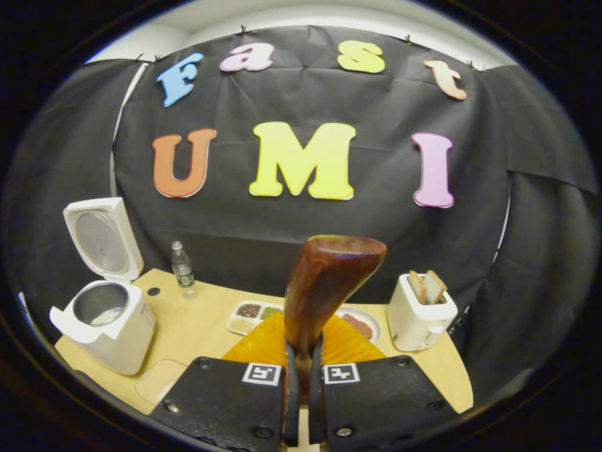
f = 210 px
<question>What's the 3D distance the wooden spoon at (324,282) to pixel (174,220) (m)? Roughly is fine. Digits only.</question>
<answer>0.88</answer>
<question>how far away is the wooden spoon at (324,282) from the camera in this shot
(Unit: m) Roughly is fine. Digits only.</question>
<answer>0.07</answer>
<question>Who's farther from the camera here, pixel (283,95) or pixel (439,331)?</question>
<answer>pixel (283,95)</answer>
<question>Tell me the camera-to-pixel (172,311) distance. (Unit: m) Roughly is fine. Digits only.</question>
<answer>0.51</answer>
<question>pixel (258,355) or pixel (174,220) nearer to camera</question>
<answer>pixel (258,355)</answer>
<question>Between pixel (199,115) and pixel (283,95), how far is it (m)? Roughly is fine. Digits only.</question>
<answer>0.36</answer>
